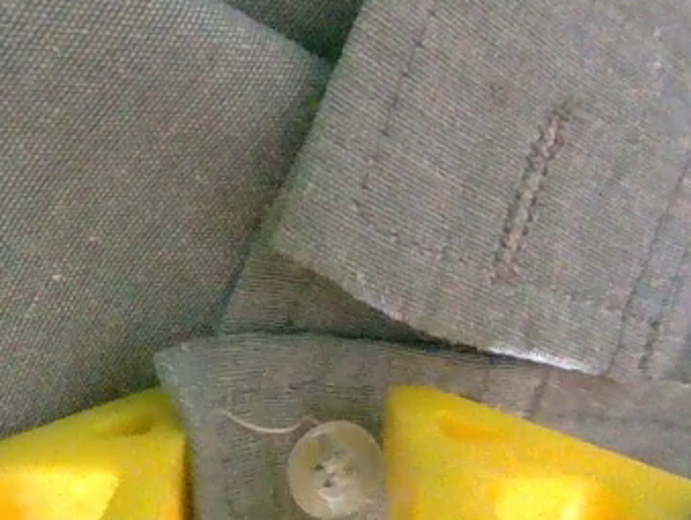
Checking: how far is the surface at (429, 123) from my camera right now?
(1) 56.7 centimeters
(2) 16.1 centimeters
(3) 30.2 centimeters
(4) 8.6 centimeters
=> (4) 8.6 centimeters
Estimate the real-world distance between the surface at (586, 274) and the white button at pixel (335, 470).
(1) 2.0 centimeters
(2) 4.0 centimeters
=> (2) 4.0 centimeters
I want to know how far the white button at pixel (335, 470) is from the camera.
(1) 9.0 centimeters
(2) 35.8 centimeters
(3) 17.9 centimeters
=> (1) 9.0 centimeters
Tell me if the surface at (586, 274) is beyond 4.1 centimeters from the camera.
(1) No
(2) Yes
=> (2) Yes
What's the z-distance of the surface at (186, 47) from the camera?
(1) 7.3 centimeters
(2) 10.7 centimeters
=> (1) 7.3 centimeters
